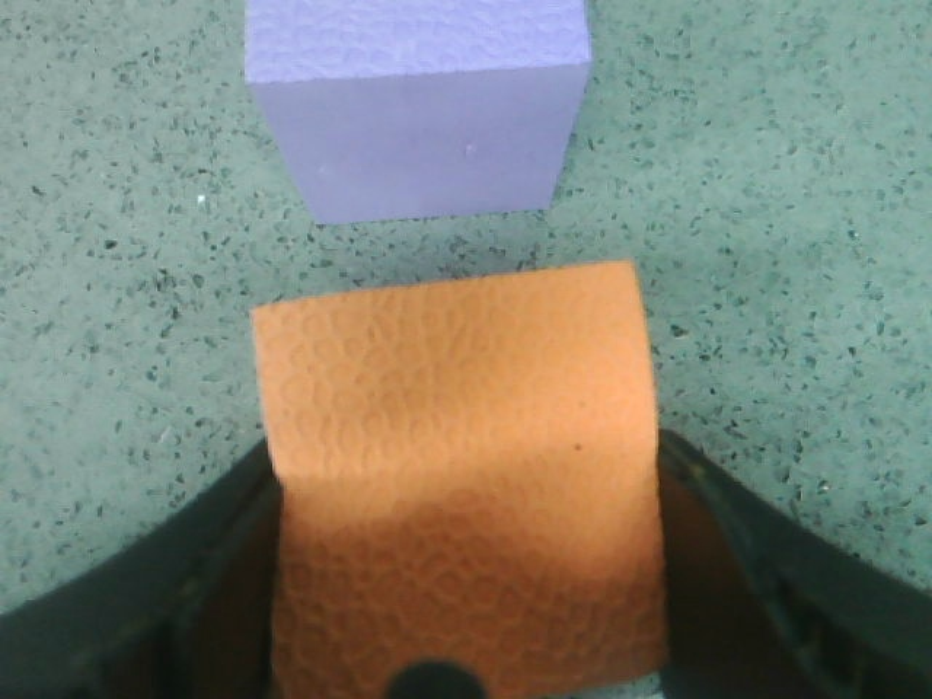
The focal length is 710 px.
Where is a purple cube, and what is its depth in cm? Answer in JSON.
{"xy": [409, 108], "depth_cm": 13.3}
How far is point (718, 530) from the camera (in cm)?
8.5
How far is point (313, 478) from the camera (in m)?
0.10
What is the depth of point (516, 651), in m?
0.10
